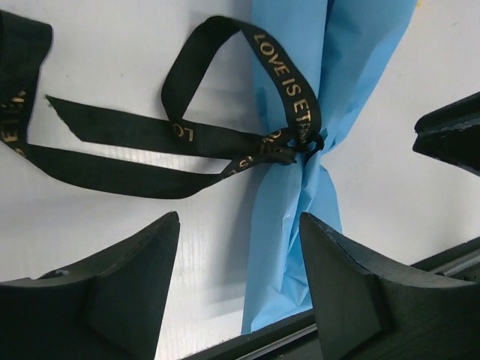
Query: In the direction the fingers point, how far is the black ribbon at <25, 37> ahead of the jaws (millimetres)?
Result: about 96 mm
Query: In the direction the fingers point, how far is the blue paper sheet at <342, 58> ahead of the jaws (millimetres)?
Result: about 135 mm
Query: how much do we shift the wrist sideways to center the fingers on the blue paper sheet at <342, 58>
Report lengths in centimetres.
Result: right 7.8 cm
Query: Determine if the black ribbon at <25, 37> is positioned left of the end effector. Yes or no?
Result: yes
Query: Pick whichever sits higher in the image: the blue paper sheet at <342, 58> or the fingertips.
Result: the blue paper sheet at <342, 58>
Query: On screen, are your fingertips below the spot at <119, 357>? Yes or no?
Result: no
